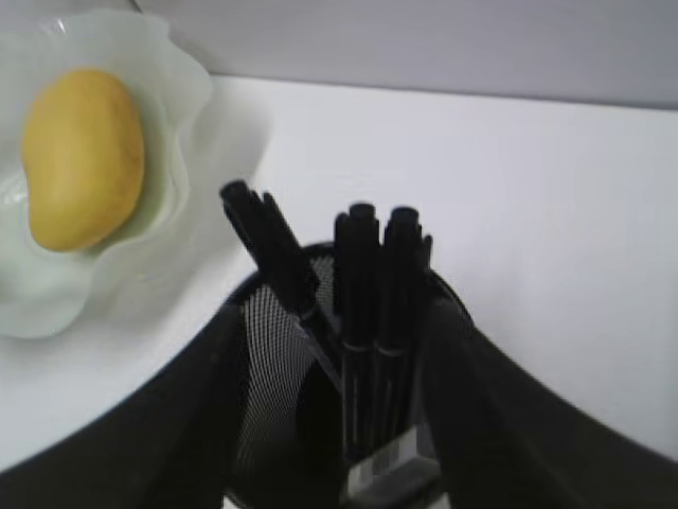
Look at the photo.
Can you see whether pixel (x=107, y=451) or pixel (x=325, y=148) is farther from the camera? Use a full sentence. Of pixel (x=107, y=451) and pixel (x=325, y=148), the one sitting further away is pixel (x=325, y=148).
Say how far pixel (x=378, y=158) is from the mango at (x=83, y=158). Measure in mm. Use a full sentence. Measured in 3D, the distance from pixel (x=378, y=158) to the mango at (x=83, y=158) is 159 mm.
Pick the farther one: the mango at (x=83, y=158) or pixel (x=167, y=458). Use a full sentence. Given the mango at (x=83, y=158) and pixel (x=167, y=458), the farther one from the lens is the mango at (x=83, y=158).
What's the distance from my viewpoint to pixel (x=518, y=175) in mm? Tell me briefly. The camera's distance to pixel (x=518, y=175) comes out to 266 mm.
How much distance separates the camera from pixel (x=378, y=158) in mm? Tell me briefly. Along the camera's viewing axis, pixel (x=378, y=158) is 293 mm out.
